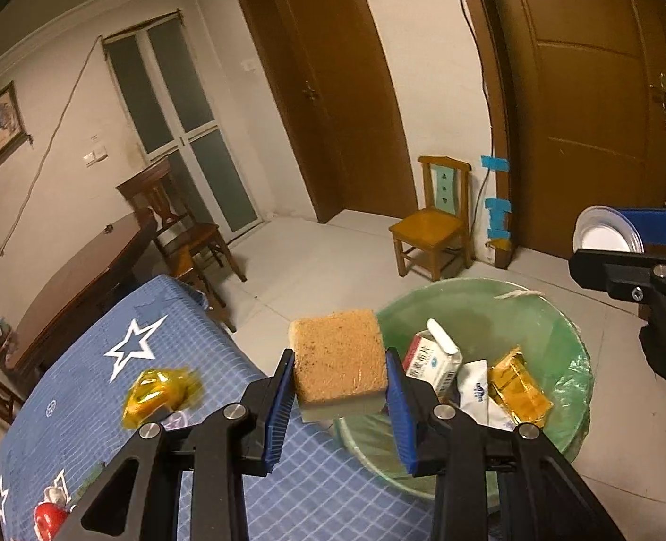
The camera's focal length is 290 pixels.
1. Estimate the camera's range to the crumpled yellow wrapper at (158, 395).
Along the camera's viewing axis, the crumpled yellow wrapper at (158, 395) is 0.253 m out.
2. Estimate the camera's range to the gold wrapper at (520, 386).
Along the camera's viewing axis, the gold wrapper at (520, 386) is 0.241 m out.
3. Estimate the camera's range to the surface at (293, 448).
Along the camera's viewing axis, the surface at (293, 448) is 0.207 m out.
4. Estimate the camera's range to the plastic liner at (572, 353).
Along the camera's viewing axis, the plastic liner at (572, 353) is 0.195 m out.
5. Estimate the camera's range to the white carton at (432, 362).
Along the camera's viewing axis, the white carton at (432, 362) is 0.274 m out.
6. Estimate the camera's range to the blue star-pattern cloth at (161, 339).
Along the camera's viewing axis, the blue star-pattern cloth at (161, 339) is 0.377 m out.
